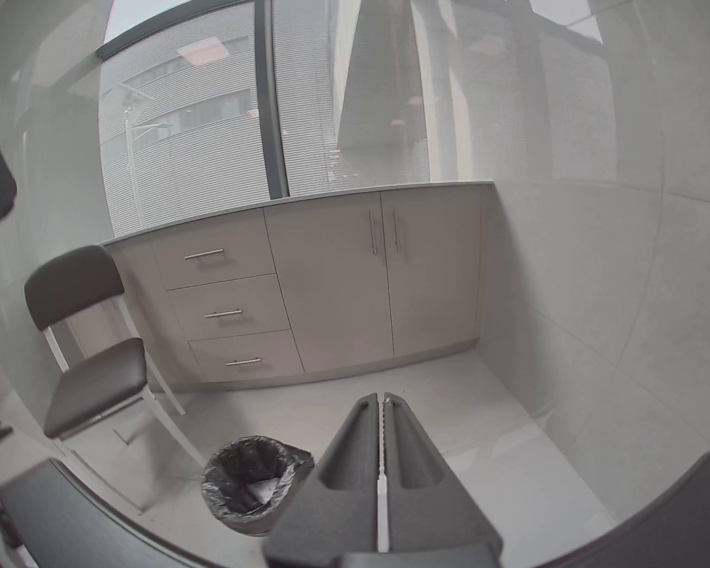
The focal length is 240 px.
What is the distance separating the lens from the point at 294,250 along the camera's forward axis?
2.526ft

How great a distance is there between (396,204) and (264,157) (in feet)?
2.345

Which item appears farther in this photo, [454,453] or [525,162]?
[454,453]

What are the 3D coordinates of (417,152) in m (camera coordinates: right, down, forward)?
(0.328, -0.705, 1.153)

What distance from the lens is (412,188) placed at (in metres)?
0.729

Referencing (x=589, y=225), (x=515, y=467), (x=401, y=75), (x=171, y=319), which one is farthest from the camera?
(x=401, y=75)

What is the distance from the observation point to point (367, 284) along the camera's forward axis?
84.2 cm

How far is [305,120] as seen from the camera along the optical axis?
1.027 meters

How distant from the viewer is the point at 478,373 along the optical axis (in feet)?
3.088

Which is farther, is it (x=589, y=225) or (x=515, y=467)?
(x=515, y=467)

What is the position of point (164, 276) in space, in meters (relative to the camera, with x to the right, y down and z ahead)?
(-0.697, -0.019, 0.754)

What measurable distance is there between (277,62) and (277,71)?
0.055 meters

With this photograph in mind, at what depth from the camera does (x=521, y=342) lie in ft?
2.343

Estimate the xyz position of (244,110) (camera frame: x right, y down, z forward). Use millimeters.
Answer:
(-561, -832, 954)

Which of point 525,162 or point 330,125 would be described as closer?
point 525,162

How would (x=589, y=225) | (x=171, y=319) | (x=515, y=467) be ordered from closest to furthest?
(x=589, y=225) < (x=515, y=467) < (x=171, y=319)

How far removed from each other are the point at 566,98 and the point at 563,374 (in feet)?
2.440

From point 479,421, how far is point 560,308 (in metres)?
0.492

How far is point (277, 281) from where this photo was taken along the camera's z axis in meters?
0.807

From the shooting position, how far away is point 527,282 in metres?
0.648

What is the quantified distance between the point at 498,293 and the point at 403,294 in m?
0.370

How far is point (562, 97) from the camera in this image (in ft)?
1.125

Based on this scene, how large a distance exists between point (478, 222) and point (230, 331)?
1.016 metres
